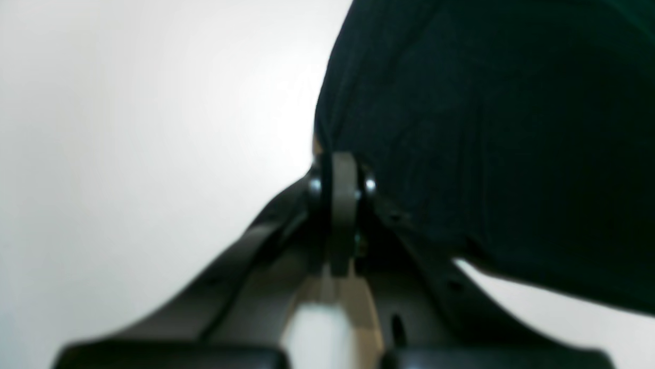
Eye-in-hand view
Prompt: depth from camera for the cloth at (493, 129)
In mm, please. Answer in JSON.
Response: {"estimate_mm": 173}

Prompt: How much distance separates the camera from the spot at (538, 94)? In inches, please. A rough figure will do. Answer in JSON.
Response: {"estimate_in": 7}

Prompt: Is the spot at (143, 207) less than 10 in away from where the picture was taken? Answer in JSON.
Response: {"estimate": true}

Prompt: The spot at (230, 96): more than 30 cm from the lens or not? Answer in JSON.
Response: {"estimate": false}

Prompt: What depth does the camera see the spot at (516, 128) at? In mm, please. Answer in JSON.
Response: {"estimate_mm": 175}

